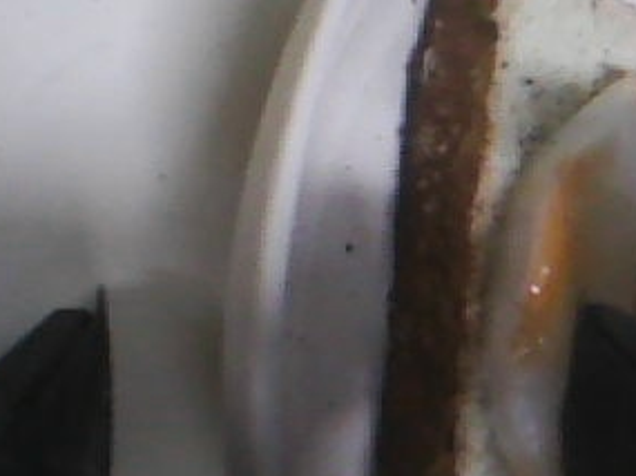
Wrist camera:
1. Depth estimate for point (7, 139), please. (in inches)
Looks like 5.1in.
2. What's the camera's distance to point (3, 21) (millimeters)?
128mm from the camera.
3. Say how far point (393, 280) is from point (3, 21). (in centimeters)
Just about 6.6cm.
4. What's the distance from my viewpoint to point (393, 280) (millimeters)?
Somewhere near 161mm.
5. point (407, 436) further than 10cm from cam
yep
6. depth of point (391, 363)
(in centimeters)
Its depth is about 15.8cm.
